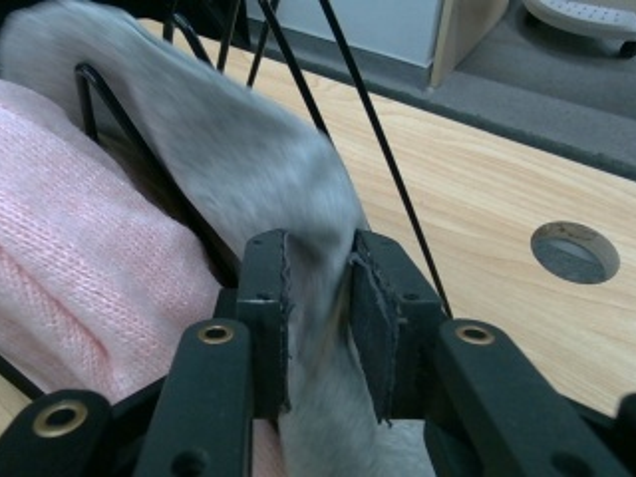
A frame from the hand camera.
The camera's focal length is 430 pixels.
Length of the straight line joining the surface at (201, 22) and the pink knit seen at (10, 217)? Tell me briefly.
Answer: Best guess: 151.4cm.
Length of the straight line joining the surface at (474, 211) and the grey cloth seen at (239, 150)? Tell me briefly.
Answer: Best guess: 24.4cm.
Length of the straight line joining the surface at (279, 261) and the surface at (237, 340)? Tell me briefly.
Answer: Best guess: 2.4cm.
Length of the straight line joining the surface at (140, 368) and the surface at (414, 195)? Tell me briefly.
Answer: Best guess: 26.6cm.
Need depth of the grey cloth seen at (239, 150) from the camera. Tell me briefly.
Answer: It's roughly 10.1cm from the lens.
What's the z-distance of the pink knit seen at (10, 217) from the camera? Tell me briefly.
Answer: Around 7.6cm.
